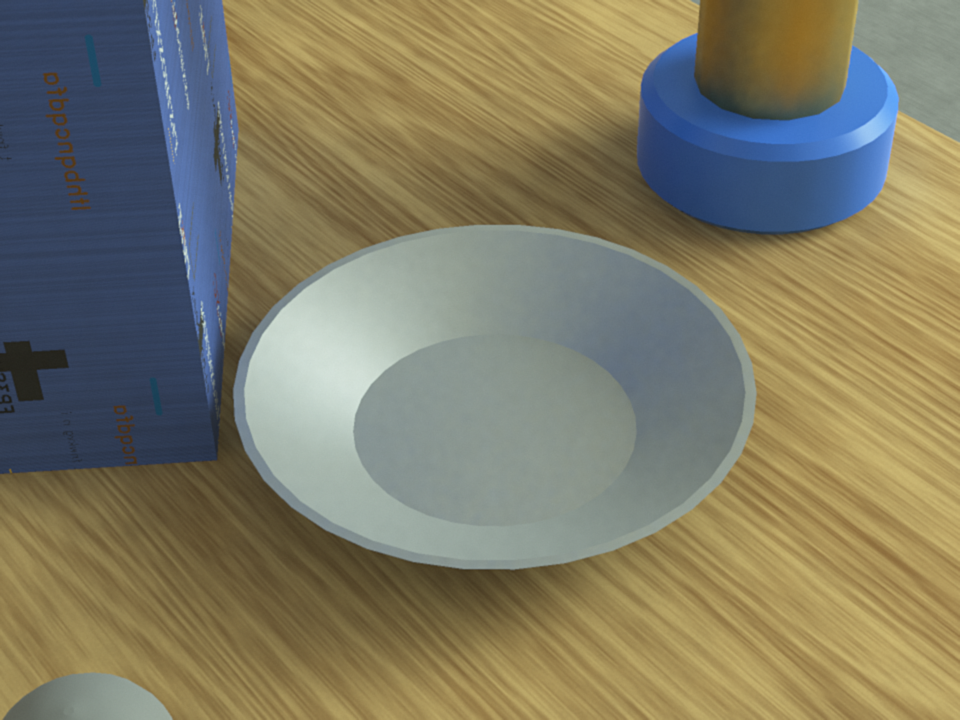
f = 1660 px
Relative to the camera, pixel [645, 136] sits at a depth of 551 millimeters.
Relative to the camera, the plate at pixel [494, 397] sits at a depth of 477 millimeters.
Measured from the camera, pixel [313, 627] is 417 millimeters away.
